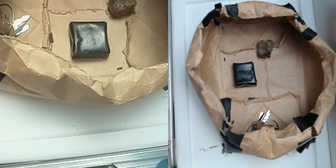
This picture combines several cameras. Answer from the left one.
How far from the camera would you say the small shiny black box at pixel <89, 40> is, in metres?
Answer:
Maybe 0.280 metres.
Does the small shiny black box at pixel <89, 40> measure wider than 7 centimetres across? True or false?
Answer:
False
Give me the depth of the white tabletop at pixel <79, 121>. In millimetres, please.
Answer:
The camera is 288 millimetres from the white tabletop at pixel <79, 121>.
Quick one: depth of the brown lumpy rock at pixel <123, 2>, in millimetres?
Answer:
That's 272 millimetres.
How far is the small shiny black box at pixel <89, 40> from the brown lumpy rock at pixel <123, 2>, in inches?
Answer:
Around 2.5 inches, point to point.
